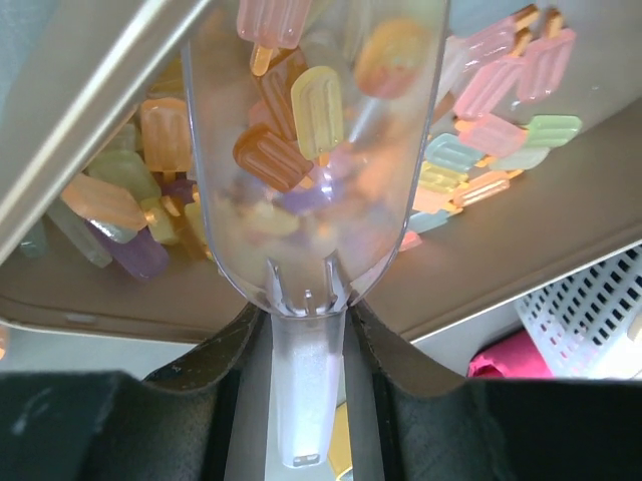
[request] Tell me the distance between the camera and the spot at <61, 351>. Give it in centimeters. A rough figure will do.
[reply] 19 centimeters
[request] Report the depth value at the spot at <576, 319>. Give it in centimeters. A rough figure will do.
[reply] 28 centimeters
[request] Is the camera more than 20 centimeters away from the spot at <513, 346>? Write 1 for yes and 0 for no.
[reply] 1
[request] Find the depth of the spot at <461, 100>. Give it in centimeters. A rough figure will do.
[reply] 14 centimeters
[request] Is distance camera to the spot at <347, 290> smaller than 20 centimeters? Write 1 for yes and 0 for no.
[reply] 1
